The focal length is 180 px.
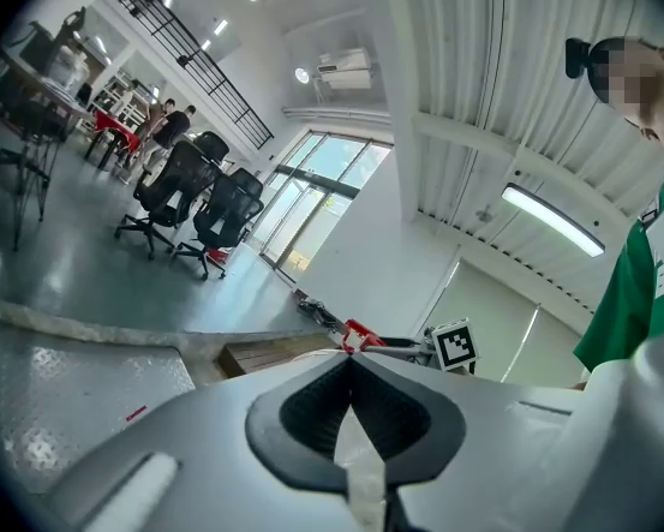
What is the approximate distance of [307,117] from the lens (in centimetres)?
519.6

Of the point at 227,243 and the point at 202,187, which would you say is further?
the point at 227,243

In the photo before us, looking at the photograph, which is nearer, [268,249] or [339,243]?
[339,243]

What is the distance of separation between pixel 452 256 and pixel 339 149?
430.5 centimetres

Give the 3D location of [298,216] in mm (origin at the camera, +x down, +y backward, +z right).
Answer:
(-1289, -4672, -889)

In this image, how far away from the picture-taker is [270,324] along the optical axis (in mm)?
1818

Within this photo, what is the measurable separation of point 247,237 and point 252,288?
323.8cm

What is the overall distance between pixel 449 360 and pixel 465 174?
2283 millimetres

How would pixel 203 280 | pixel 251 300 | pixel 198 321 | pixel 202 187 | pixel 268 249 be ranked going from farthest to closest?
pixel 268 249 > pixel 251 300 > pixel 203 280 > pixel 202 187 > pixel 198 321

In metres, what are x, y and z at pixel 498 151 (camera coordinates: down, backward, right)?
(-0.958, -0.993, 1.349)

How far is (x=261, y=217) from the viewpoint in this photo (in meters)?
5.122

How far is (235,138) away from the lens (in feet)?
16.137

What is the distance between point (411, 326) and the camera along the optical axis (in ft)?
8.817

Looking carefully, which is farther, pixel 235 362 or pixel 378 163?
pixel 378 163

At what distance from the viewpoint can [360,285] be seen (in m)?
3.169

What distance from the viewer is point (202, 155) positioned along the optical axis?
121.4 cm

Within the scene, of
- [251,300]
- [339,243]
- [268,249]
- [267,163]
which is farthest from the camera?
[267,163]

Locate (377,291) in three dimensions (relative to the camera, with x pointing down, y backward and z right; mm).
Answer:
(436, -3031, 779)

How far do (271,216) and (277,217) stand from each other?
24.8 centimetres

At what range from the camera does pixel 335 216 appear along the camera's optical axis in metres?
4.173

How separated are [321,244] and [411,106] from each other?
3164 mm

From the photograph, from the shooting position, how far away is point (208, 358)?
116.2 cm

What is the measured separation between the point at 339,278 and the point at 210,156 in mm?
2652
